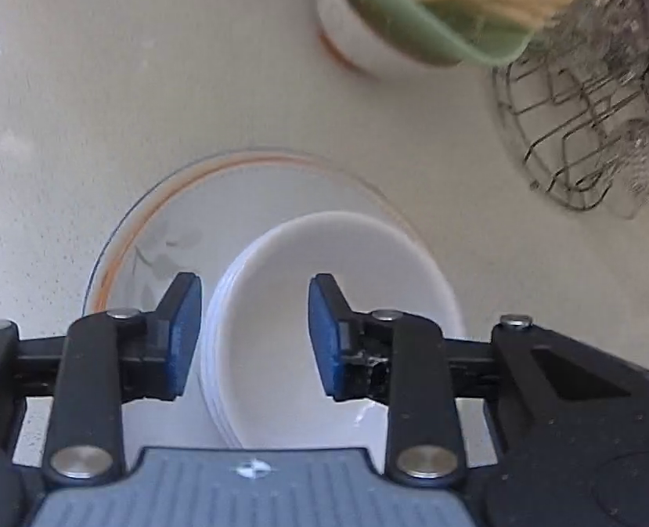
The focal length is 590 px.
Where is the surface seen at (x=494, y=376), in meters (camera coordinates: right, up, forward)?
(0.030, -0.021, 0.100)

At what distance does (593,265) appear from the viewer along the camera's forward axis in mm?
484

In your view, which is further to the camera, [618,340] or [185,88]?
[618,340]

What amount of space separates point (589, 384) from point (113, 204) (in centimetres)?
25.2

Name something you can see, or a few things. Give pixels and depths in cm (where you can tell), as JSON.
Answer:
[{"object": "white bowls", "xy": [270, 312]}, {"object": "flowered plate", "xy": [146, 230], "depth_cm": 24.3}]

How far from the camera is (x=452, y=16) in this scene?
0.32 meters

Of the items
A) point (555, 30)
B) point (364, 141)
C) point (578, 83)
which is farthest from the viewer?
point (578, 83)

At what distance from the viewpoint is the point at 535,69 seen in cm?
50.5

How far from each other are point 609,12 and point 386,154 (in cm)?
23.3

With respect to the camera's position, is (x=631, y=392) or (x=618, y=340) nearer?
(x=631, y=392)

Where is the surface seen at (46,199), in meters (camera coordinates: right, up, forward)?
(-0.136, 0.028, 0.265)

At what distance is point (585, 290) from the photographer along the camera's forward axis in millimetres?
470

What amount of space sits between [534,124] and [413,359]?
444 mm

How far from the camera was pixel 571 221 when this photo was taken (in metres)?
0.48

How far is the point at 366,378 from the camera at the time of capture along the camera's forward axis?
0.11 meters

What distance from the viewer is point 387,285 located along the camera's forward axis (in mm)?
276

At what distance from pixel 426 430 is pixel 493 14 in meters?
0.30

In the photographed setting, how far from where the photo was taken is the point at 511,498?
5.9cm
